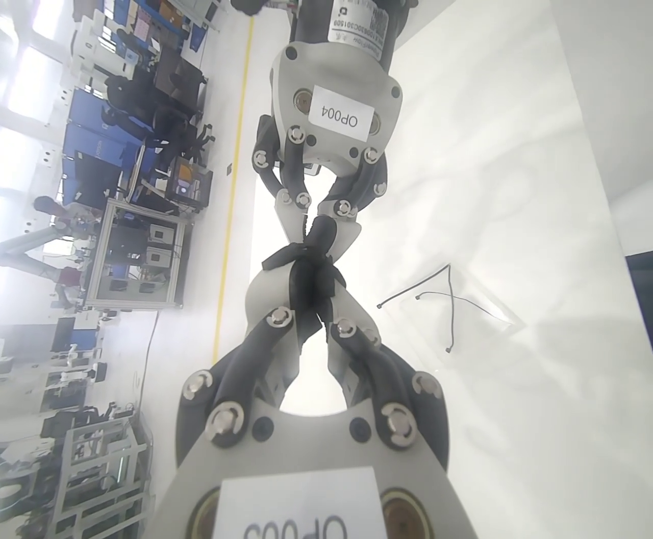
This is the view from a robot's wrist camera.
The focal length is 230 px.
Query: How far does the camera sit from the point at <169, 107>?
Result: 3.08 m.
Query: How far away from the viewer does the point at <195, 93> sit?
Result: 3.46 m.
Query: The point at <64, 38> and the point at <477, 132>: which is further from the camera?
Result: The point at <64, 38>.
Query: Let me check the distance from the point at <150, 104> to the point at <149, 211>.
Result: 1.50 m.
